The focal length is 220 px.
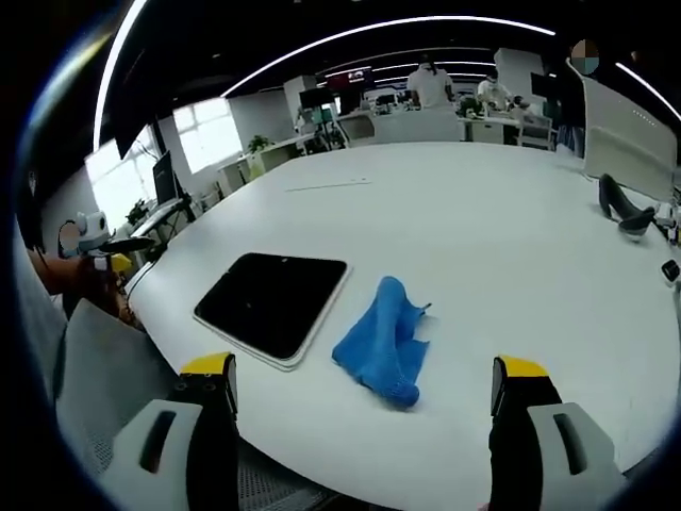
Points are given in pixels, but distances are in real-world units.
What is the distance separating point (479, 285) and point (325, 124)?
4.153 metres

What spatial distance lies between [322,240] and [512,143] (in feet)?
9.373

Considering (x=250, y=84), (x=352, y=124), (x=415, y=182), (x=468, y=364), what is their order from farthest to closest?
(x=250, y=84)
(x=352, y=124)
(x=415, y=182)
(x=468, y=364)

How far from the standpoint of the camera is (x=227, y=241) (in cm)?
48.8

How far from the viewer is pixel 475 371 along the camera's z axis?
0.511 ft

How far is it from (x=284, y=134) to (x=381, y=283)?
20.476ft

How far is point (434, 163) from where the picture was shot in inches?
25.23

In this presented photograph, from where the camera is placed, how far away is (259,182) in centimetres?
97.1

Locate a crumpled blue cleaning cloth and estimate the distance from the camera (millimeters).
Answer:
[383, 344], 169 millimeters

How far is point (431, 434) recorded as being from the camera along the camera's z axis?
124 mm

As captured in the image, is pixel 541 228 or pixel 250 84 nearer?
pixel 541 228

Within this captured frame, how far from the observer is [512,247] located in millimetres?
263

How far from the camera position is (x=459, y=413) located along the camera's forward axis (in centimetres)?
13.1

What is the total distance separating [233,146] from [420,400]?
18.220 ft

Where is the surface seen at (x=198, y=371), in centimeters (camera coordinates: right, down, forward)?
(-7.1, 5.1, 7.4)

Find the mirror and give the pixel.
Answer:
[273, 303]

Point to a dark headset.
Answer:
[621, 208]

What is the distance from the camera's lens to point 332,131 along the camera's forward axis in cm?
352.9

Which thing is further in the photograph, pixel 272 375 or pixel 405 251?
pixel 405 251

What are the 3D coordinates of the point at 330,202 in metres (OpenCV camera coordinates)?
(-0.056, -0.133, 0.516)
